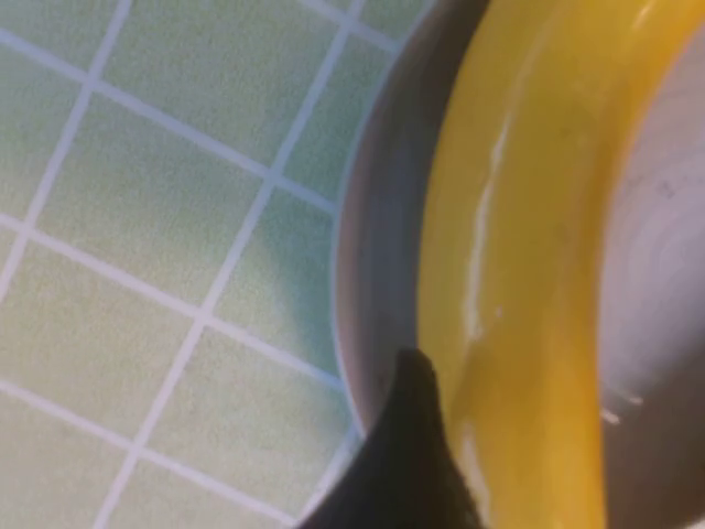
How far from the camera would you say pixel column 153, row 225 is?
Estimated at 18.1 cm.
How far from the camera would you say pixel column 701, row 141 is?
Estimated at 17.3 cm.
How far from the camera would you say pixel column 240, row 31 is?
Estimated at 17.1 cm.
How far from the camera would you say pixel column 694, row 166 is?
Estimated at 17.4 cm.
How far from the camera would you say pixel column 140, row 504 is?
Estimated at 19.1 cm.
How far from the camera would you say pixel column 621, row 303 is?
Estimated at 18.0 cm.
